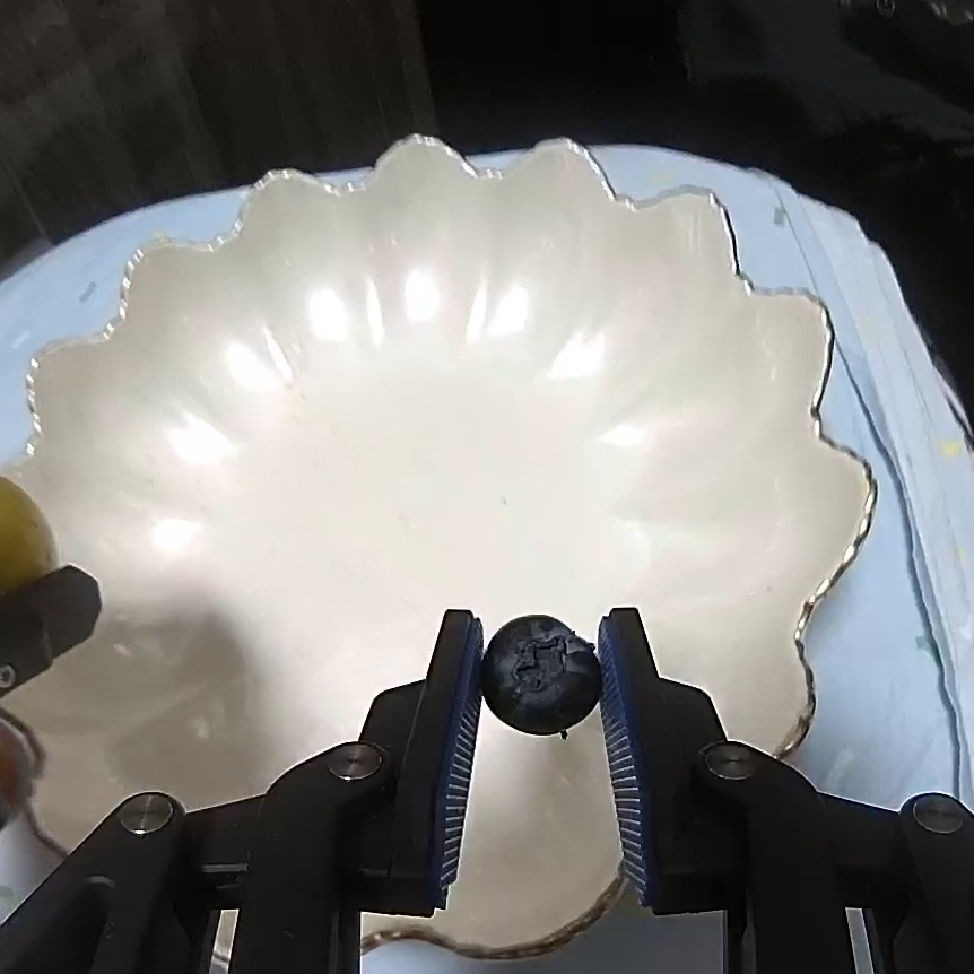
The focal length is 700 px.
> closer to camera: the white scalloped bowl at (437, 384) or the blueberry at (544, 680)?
The blueberry.
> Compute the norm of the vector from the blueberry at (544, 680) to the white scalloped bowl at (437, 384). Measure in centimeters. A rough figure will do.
Approx. 18 cm.
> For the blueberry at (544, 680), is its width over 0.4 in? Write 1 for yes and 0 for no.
1
